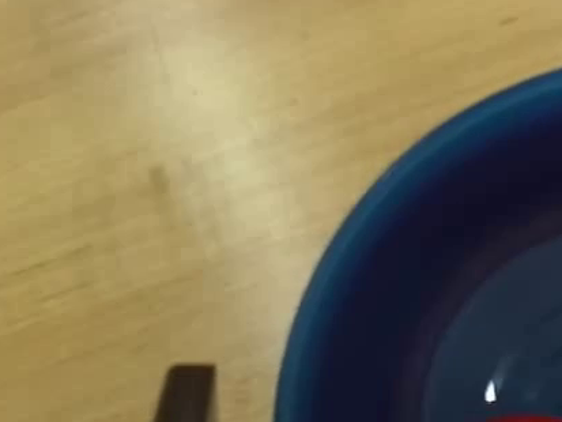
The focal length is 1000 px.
point (x=449, y=155) observed depth:
0.139 m
depth to point (x=196, y=390):
0.144 m
depth reading for point (x=202, y=247):
0.230 m
camera-to-point (x=185, y=17) distance:
0.242 m
